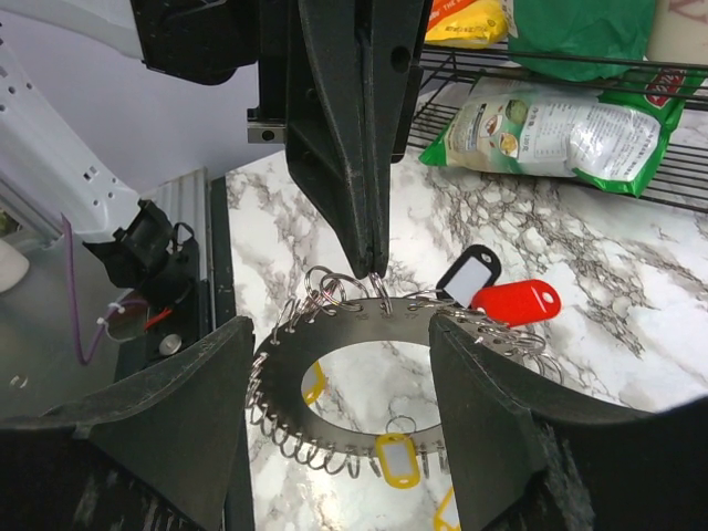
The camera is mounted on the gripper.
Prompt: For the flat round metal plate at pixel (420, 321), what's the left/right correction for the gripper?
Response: Right by 32 millimetres

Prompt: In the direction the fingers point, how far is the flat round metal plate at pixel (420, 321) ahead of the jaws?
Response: About 16 millimetres

